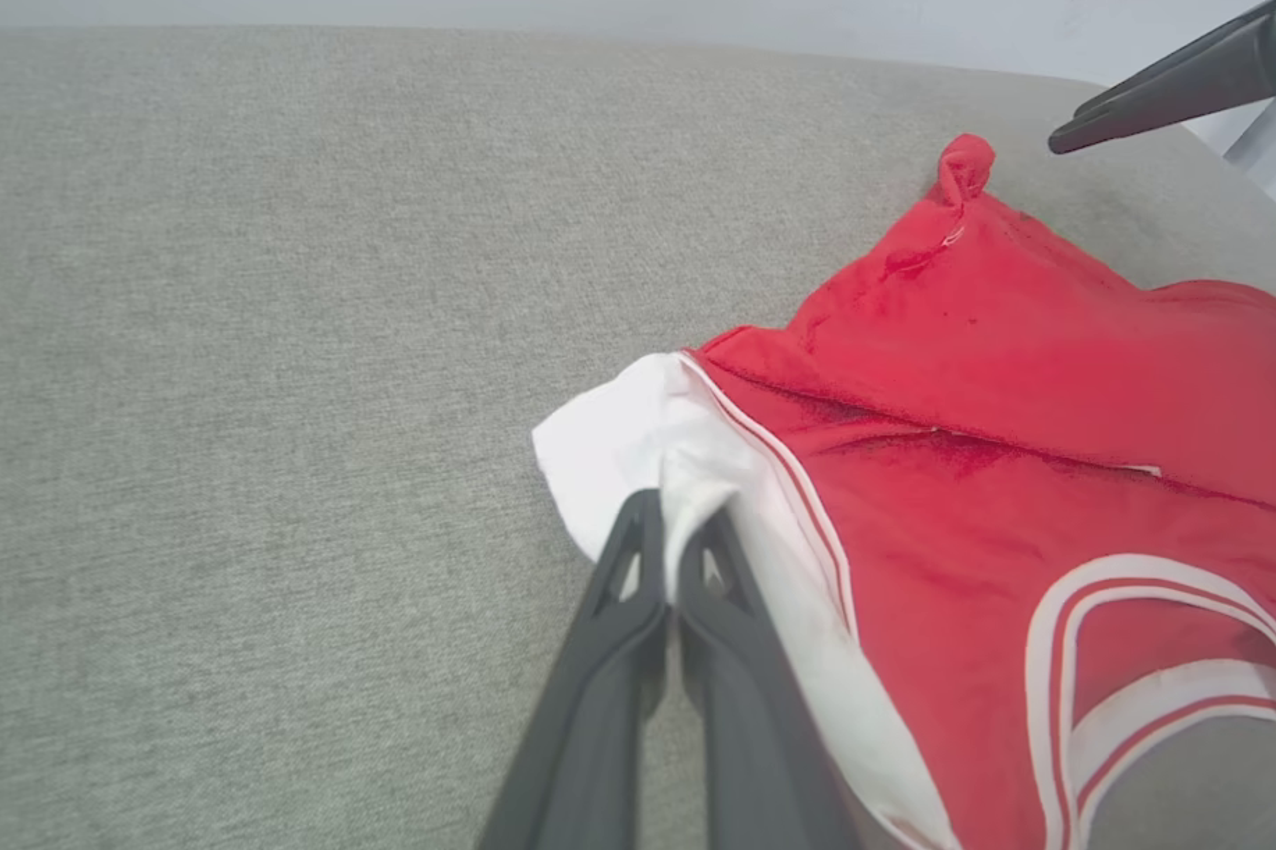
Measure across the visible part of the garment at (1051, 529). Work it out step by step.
Actual size ≈ 23.5 cm
Endpoints: (805, 302), (1251, 715)
Size in the image = √((1251 - 805)² + (715 - 302)²) = 608 px
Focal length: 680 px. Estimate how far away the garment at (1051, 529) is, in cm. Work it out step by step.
Depth = focal length × actual size / size in the image = 680 × 23.5 / 608 = 26.3 cm
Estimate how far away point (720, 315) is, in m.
0.276
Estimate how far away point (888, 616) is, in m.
0.225
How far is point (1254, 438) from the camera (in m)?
0.301
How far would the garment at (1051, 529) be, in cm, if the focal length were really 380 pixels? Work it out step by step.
Depth = focal length × actual size / size in the image = 380 × 23.5 / 608 = 14.7 cm
